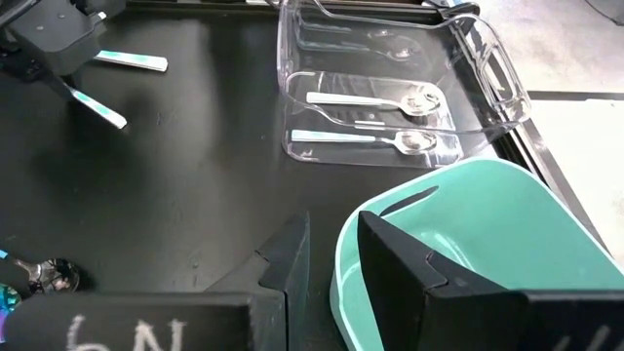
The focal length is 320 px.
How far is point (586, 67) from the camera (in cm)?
197.4
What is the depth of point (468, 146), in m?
0.410
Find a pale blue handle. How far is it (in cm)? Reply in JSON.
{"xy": [299, 136], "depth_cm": 38.0}
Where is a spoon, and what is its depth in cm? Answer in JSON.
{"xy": [412, 142], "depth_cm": 39.8}
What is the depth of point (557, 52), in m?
2.019
